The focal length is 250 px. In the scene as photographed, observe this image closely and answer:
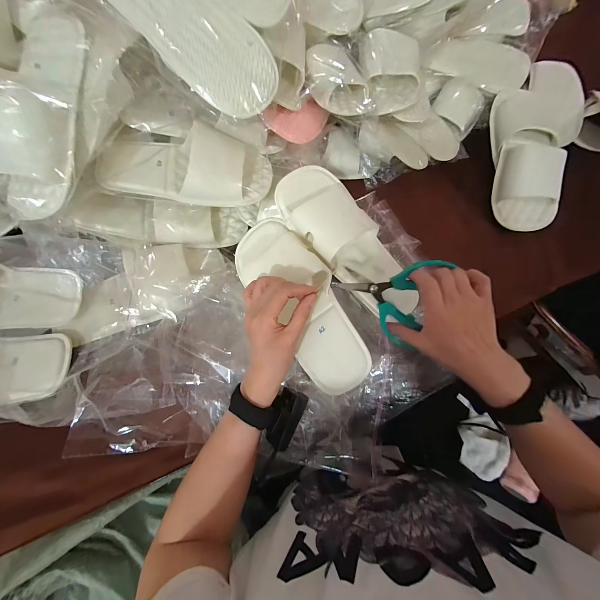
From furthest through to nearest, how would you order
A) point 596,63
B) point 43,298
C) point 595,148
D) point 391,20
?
point 596,63
point 595,148
point 391,20
point 43,298

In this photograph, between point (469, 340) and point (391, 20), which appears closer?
point (469, 340)

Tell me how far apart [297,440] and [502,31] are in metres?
0.869

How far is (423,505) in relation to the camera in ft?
0.852

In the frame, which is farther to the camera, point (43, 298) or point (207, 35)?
point (43, 298)

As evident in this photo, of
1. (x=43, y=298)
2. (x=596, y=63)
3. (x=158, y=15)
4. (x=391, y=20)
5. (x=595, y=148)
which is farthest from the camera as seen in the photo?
(x=596, y=63)

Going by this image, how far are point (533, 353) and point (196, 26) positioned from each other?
4.085 ft

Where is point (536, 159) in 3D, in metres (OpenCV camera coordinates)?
(0.415, -0.246, 0.447)

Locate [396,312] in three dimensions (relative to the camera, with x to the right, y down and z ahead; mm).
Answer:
(122, 16, 322)

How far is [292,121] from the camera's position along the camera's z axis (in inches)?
15.74

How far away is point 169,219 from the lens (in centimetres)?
39.3

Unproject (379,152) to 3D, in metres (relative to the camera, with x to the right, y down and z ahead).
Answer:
(0.141, -0.261, 0.450)

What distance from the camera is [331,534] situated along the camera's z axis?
0.818 feet

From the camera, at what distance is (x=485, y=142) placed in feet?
1.731

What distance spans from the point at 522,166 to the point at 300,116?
1.315ft

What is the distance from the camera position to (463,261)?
48.2 cm

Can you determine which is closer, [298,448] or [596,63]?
[298,448]

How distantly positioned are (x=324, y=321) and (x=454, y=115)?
542mm

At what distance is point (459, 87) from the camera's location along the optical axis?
0.532m

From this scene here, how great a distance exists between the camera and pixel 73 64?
0.294 m

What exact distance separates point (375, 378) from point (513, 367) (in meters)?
0.157

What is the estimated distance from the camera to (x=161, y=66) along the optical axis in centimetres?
30.0

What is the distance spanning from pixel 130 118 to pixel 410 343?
0.469 m
